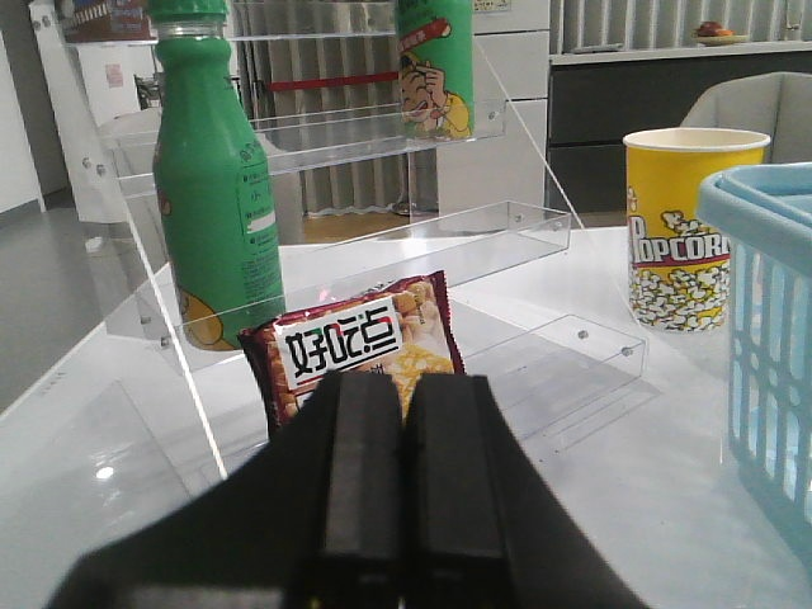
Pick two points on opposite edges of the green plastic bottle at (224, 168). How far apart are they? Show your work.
True size ≈ 6.3 cm
Edges: (155, 181), (266, 161)
Size in pixels = √((266 − 155)² + (181 − 161)²) = 113 px
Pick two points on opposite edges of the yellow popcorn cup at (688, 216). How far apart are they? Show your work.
True size ≈ 19.8 cm
Edges: (676, 330), (698, 127)
Size in pixels = √((698 − 676)² + (330 − 127)²) = 204 px
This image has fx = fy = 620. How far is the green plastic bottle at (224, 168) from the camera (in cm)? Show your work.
Depth = focal length × true size ÷ size in pixels = 620 × 6.3 ÷ 113 = 34.6 cm
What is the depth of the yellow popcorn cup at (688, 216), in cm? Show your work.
Depth = focal length × true size ÷ size in pixels = 620 × 19.8 ÷ 204 = 60.2 cm
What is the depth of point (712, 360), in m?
0.54
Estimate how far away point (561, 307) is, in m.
0.67
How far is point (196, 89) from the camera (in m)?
0.34
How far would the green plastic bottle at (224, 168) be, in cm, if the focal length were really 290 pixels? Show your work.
Depth = focal length × true size ÷ size in pixels = 290 × 6.3 ÷ 113 = 16.2 cm
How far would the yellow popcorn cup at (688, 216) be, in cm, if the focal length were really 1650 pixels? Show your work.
Depth = focal length × true size ÷ size in pixels = 1650 × 19.8 ÷ 204 = 160.1 cm
